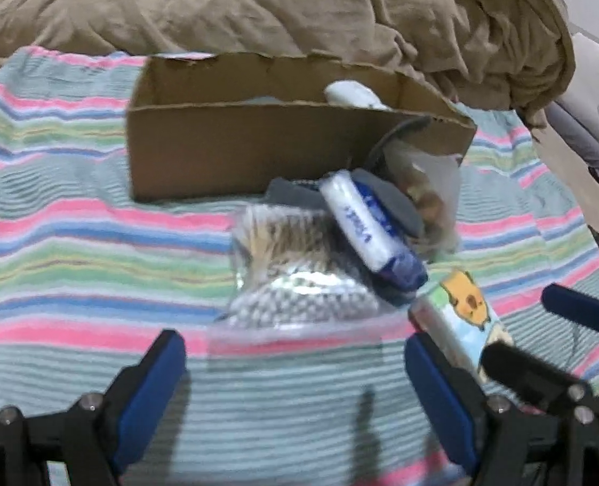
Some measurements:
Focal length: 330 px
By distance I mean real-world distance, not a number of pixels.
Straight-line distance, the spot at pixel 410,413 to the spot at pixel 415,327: 50 mm.
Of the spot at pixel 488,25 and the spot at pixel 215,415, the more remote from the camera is the spot at pixel 488,25.
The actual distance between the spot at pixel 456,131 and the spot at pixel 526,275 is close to 141 mm.
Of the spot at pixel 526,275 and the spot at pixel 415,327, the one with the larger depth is the spot at pixel 526,275.
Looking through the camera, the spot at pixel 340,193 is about 152 mm away.
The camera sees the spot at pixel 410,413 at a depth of 155 mm.
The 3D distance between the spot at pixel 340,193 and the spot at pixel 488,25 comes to 517 mm.
